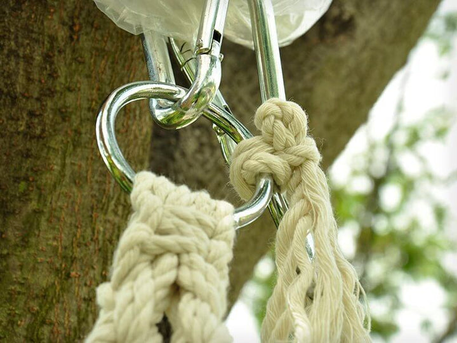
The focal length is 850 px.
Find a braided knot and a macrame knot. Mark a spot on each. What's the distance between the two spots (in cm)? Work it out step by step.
Braided knot: at (169, 267), depth ≈ 32.4 cm
Macrame knot: at (274, 148), depth ≈ 38.4 cm
Gap across the image ≈ 6.4 cm
Depth gap = 38.4 - 32.4 = 6.0 cm
Straight-line distance = sqrt(gap across the image^2 + depth gap^2) = sqrt(6.4^2 + 6.0^2) = 8.8 cm
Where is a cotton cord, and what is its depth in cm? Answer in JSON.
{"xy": [299, 276], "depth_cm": 35.7}
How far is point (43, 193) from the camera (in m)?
0.509
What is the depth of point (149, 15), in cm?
45.7
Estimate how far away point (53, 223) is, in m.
0.508
